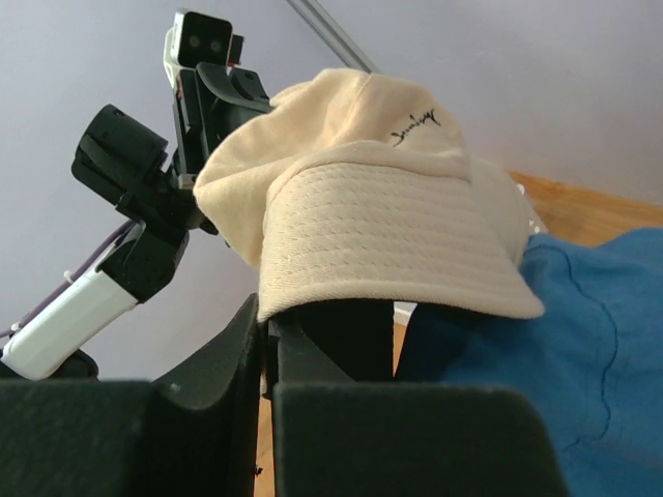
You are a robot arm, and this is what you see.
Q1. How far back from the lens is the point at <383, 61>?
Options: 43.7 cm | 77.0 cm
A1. 77.0 cm

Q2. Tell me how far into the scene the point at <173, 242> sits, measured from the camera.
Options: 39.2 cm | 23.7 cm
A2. 39.2 cm

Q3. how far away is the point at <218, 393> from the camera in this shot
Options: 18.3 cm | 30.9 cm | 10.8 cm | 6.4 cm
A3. 6.4 cm

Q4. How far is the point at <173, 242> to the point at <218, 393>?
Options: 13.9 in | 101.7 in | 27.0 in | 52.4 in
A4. 13.9 in

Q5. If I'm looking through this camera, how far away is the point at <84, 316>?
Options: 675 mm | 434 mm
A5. 434 mm

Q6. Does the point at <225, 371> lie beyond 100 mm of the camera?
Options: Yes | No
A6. No

